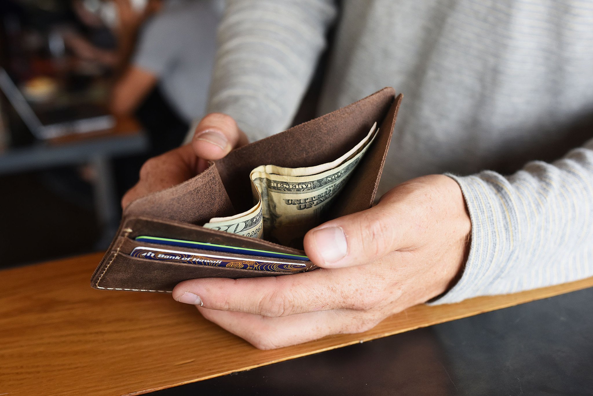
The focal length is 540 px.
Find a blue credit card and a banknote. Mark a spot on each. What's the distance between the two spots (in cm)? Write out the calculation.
Blue credit card: pixel (215, 259), depth ≈ 23.1 cm
Banknote: pixel (293, 198), depth ≈ 26.6 cm
Gap across the image ≈ 4.2 cm
Depth gap = 26.6 - 23.1 = 3.5 cm
Total distance = sqrt(gap across the image^2 + depth gap^2) = sqrt(4.2^2 + 3.5^2) = 5.5 cm
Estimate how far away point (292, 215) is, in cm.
27.8
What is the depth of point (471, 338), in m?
0.27
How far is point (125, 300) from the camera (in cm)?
29.7
